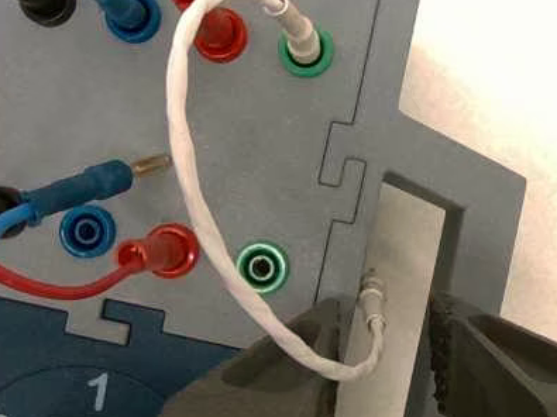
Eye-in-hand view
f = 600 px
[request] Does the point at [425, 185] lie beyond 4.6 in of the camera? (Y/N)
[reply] Y
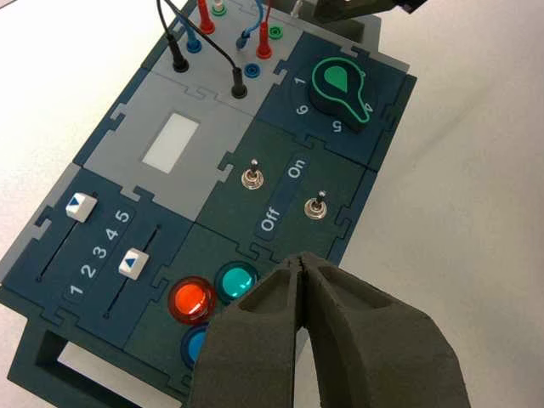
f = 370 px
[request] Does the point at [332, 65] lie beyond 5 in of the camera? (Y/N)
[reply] Y
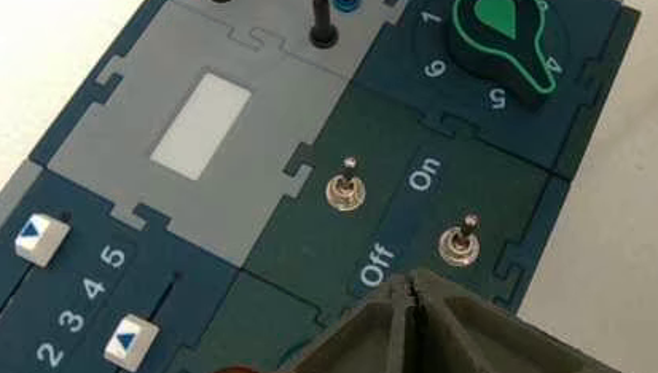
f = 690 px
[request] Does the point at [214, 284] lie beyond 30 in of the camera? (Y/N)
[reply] N
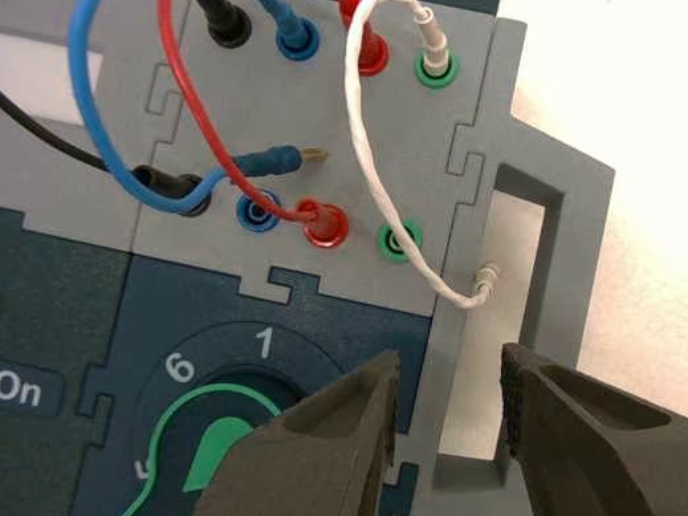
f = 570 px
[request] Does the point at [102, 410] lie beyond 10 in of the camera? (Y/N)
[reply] N
